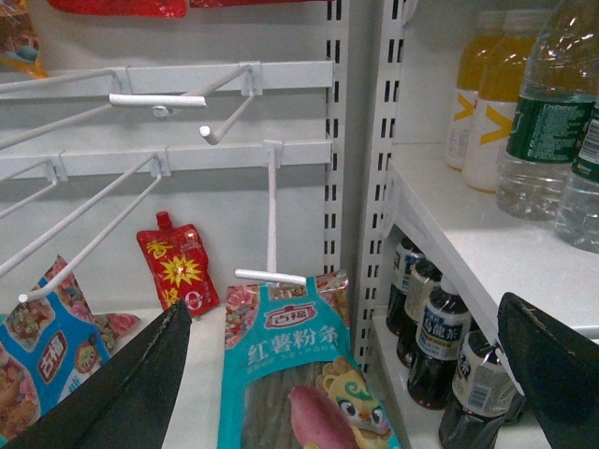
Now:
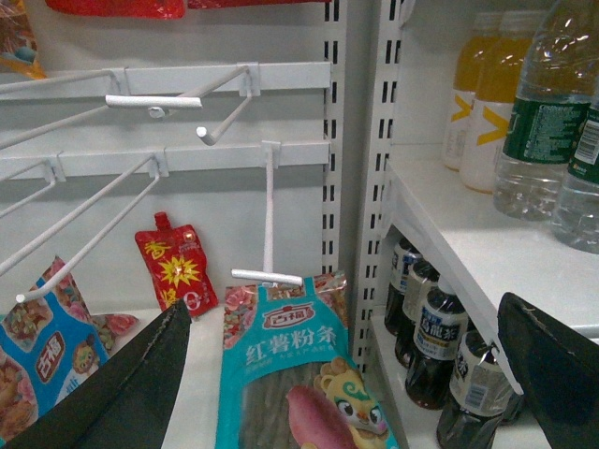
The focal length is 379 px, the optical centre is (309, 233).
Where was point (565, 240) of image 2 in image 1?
[569, 240]
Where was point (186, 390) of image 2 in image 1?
[188, 390]
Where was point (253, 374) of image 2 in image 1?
[255, 374]
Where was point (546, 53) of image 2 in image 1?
[550, 52]
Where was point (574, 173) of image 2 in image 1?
[578, 173]
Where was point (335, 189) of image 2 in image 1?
[337, 188]
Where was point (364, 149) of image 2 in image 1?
[366, 148]
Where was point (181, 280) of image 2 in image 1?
[182, 279]
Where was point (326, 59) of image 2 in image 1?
[328, 58]
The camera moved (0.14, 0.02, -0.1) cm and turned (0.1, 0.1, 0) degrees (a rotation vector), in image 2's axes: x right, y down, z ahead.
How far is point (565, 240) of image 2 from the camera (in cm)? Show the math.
In image 1: (569, 240)
Lens distortion: small
Corrected for the turn = (569, 240) rotated by (-0.1, -0.1, 0) degrees = (568, 241)
Disparity in x = 568 - 565 = 3 px, too small to triangulate
Depth by eye ~ 33.5 cm
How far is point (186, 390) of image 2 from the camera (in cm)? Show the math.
In image 1: (188, 390)
Lens distortion: small
Corrected for the turn = (188, 390) rotated by (-0.1, -0.1, 0) degrees = (187, 391)
Disparity in x = 187 - 186 = 1 px, too small to triangulate
Depth by eye ~ 48.1 cm
